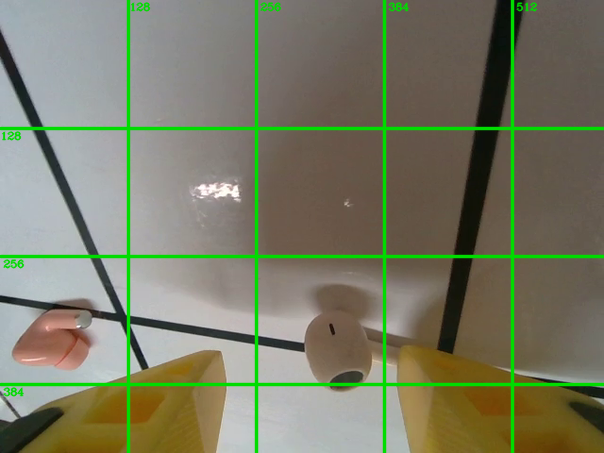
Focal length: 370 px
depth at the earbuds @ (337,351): 8.5 cm
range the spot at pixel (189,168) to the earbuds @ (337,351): 5.4 cm
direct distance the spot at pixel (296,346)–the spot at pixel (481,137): 7.4 cm
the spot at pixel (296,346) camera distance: 10.8 cm
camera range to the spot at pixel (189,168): 8.5 cm
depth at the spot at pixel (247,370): 12.1 cm
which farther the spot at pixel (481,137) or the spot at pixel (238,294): the spot at pixel (238,294)
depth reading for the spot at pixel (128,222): 9.9 cm
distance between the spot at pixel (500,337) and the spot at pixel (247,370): 7.6 cm
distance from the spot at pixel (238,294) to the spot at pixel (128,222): 3.5 cm
